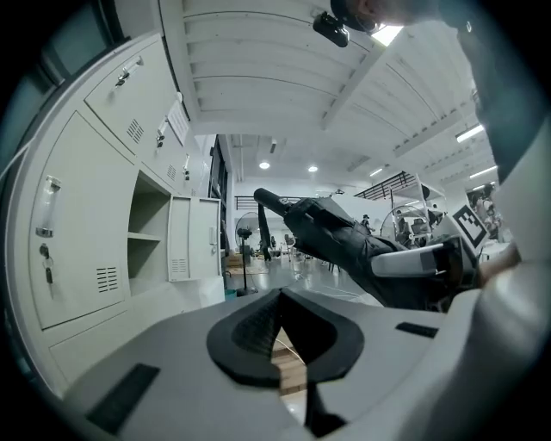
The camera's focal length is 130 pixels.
Looking through the camera, the point at x=173, y=307 is about forty-five centimetres away.
The point at x=188, y=169 sits seventy centimetres from the camera.
From where the picture was taken, the point at x=295, y=121 is about one hundred fifty-eight centimetres away.
Of the point at x=288, y=282 and the point at x=358, y=151, nearest the camera position is the point at x=358, y=151.
The range from the camera to the point at x=263, y=152 is four hundred eighty-five centimetres.
From the viewpoint of this photo, the point at x=382, y=281 is twelve centimetres away.
